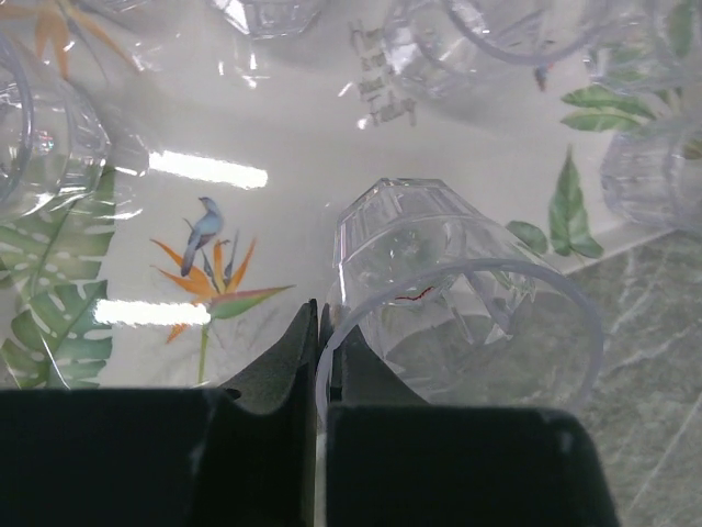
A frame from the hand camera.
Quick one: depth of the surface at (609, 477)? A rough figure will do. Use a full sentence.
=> From the lens, the surface at (609, 477) is about 33 centimeters away.
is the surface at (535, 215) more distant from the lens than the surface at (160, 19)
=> yes
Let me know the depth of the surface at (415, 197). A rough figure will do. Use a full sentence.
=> Seen from the camera, the surface at (415, 197) lies at a depth of 26 centimeters.
